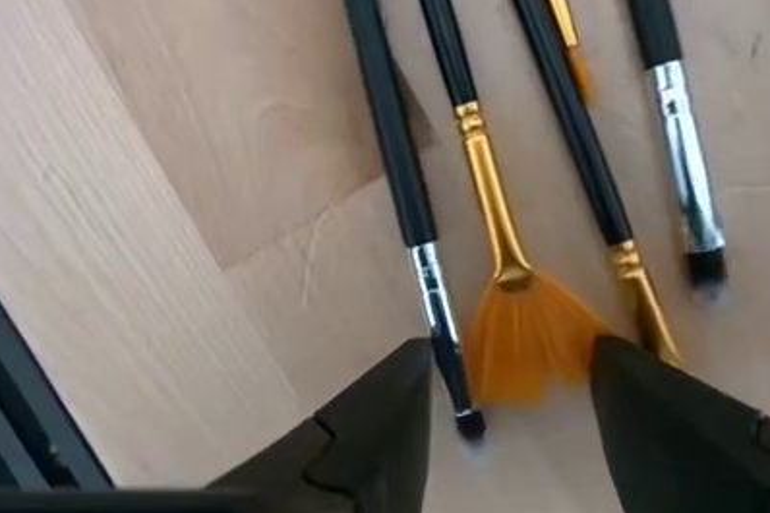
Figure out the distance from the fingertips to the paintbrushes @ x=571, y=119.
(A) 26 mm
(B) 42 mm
B
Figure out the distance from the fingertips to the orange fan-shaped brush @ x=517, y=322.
9 mm
